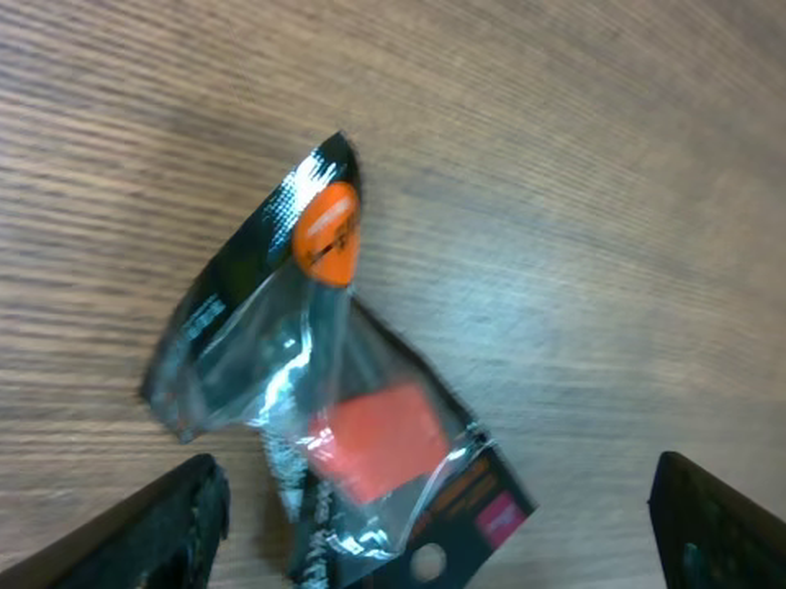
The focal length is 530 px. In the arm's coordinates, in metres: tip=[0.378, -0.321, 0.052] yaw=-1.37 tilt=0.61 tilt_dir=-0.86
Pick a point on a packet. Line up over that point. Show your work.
Packet: pixel (280, 360)
Where the gripper would land: (365, 423)
Gap right in the image ≈ -0.020 m
Gap up in the image ≈ 0.019 m
Image right, in the arm's axes = (cos(yaw), sin(yaw)) = (cos(-1.37), sin(-1.37)) = (0.199, -0.980)
Image up, in the arm's axes = (-sin(yaw), cos(yaw)) = (0.980, 0.199)
Move = gap right × image right + gap up × image up = -0.020 × (0.199, -0.980) + 0.019 × (0.980, 0.199) = (0.015, 0.023) m
Target = tip + move = (0.378, -0.321) + (0.015, 0.023) = (0.393, -0.298) m
Length of the move = √(0.015² + 0.023²) = 0.027 m
Already lined up (within 0.02 m)? 0.027 ≥ 0.02, so no
